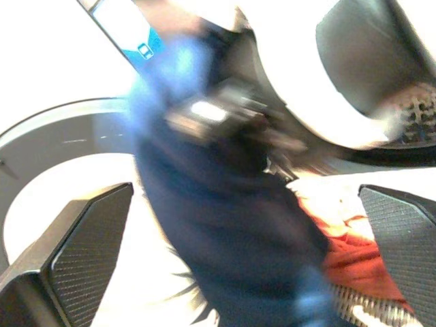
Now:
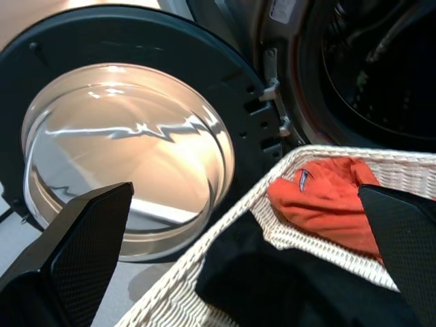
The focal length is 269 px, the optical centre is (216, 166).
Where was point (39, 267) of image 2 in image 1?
on the gripper
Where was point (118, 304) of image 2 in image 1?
out of view
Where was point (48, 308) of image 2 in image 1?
on the gripper
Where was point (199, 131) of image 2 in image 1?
hidden
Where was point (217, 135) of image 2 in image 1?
hidden
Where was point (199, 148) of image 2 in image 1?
hidden
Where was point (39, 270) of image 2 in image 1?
on the gripper
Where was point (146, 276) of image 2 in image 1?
out of view
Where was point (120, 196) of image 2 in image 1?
on the gripper
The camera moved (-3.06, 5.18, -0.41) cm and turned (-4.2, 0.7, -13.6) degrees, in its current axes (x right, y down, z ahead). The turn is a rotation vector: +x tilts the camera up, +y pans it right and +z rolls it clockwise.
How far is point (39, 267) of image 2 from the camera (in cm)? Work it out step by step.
In image 1: it moves with the camera, so can't triangulate
Estimated depth ≈ 6.0 cm
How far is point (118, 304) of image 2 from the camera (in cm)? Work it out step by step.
In image 1: out of view, so can't triangulate
Estimated depth ≈ 74.7 cm
